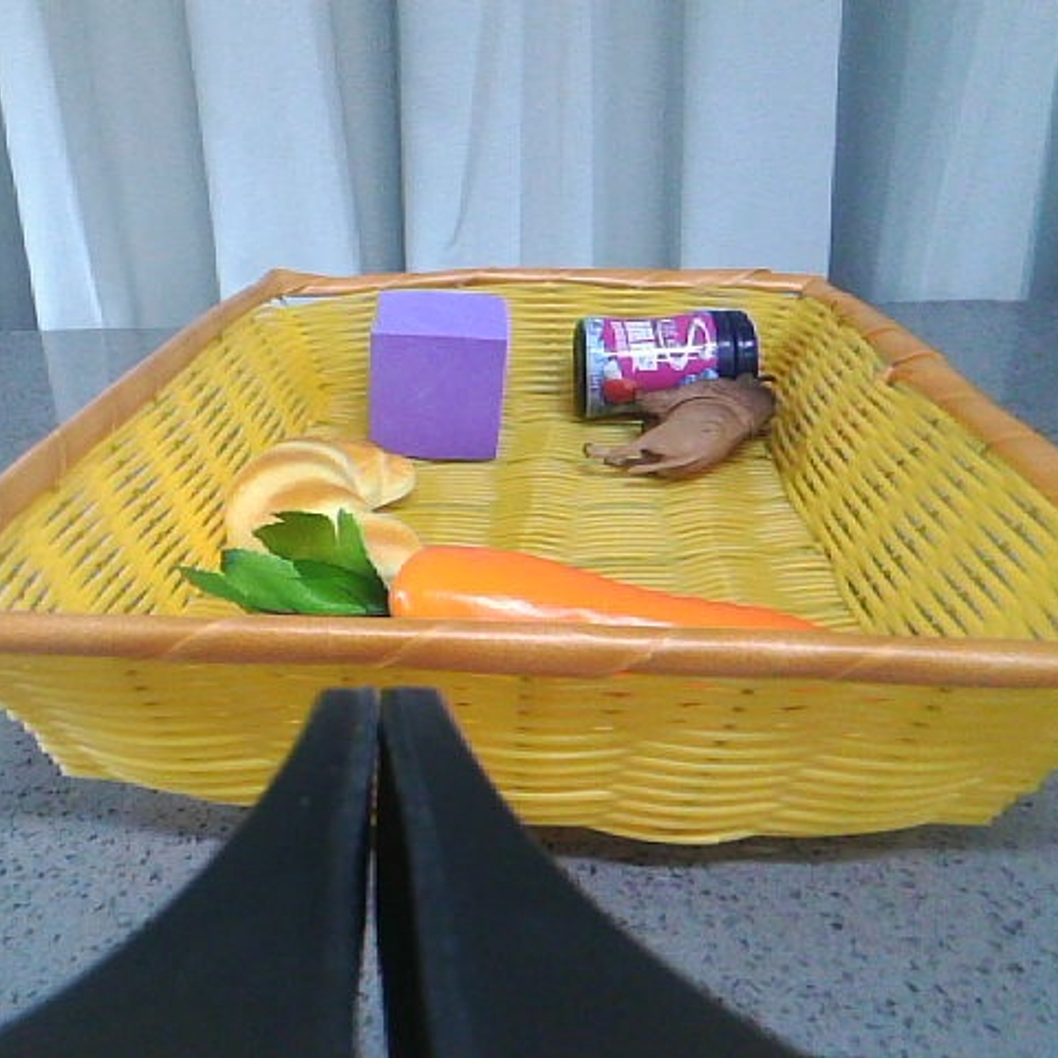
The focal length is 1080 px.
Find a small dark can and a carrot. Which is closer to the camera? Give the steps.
Small dark can: pixel (666, 353), depth ~ 49.6 cm
Carrot: pixel (583, 589), depth ~ 29.9 cm
Depths: 29.9 < 49.6
Answer: carrot
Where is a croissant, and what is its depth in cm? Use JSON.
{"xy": [318, 488], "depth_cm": 36.7}
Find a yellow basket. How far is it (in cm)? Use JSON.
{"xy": [605, 746], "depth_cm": 23.3}
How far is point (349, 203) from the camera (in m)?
0.722
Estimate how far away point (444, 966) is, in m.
0.065
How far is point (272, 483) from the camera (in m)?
0.370
